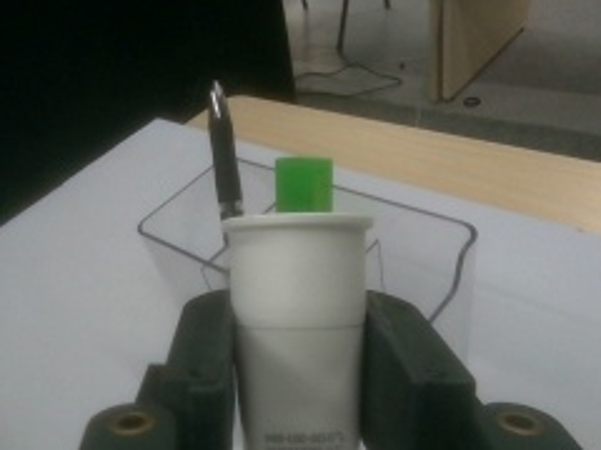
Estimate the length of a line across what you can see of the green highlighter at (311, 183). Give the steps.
Actual size ≈ 2.3 cm
Endpoints: (276, 183), (331, 183)
Apparent size = 331 - 276 = 55 px
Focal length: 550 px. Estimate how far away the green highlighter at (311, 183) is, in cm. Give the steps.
Distance from the camera = focal length * actual size / apparent size = 550 * 2.3 / 55 = 23.0 cm
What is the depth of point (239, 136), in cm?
52.7
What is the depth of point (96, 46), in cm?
86.9
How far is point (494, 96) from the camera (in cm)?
166.3
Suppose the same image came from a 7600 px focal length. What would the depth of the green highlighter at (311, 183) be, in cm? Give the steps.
Distance from the camera = focal length * actual size / apparent size = 7600 * 2.3 / 55 = 317.8 cm
